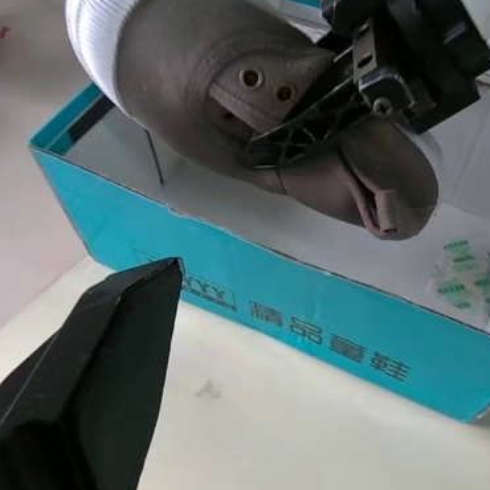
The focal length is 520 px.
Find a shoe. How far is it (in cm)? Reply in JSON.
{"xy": [174, 37], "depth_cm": 16.6}
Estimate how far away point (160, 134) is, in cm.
18.7
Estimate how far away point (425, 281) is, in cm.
28.6
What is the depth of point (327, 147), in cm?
18.1
